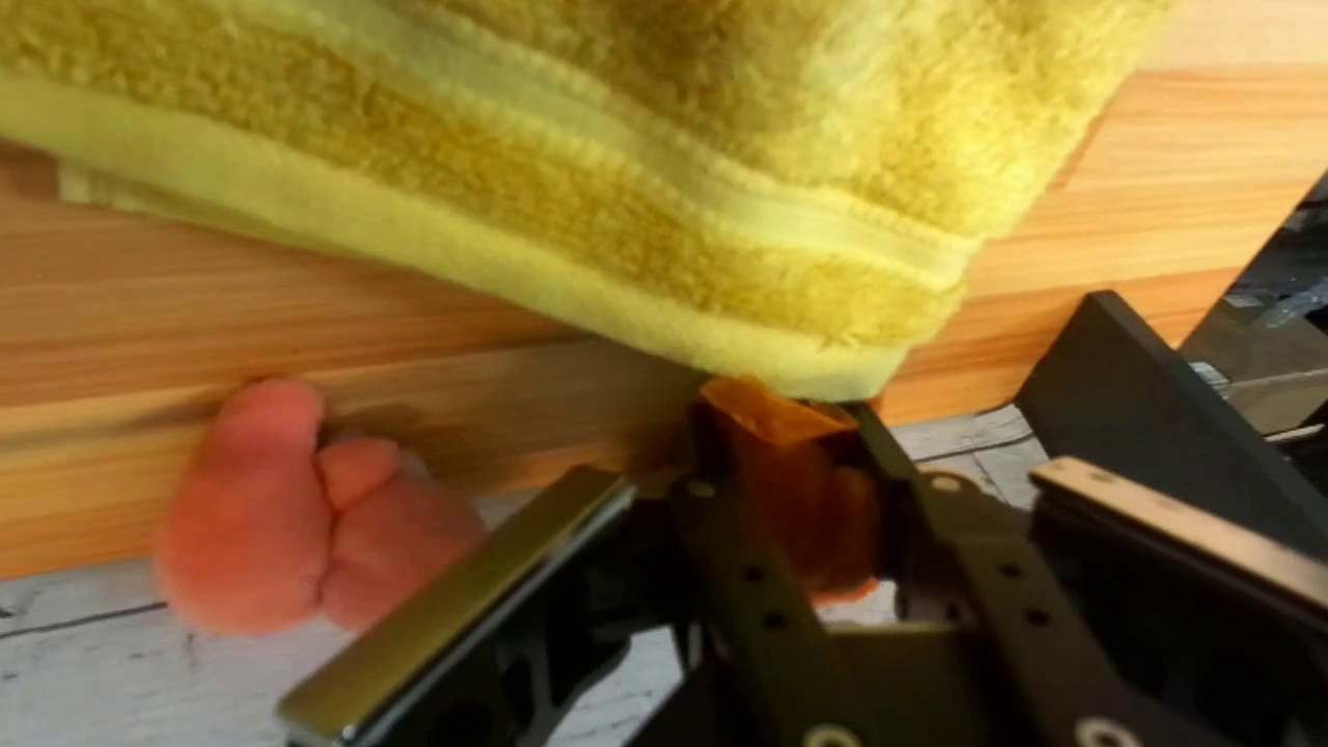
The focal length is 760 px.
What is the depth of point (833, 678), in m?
0.078
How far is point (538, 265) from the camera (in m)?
0.115
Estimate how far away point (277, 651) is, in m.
0.159
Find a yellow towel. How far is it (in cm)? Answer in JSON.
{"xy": [623, 187], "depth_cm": 10.9}
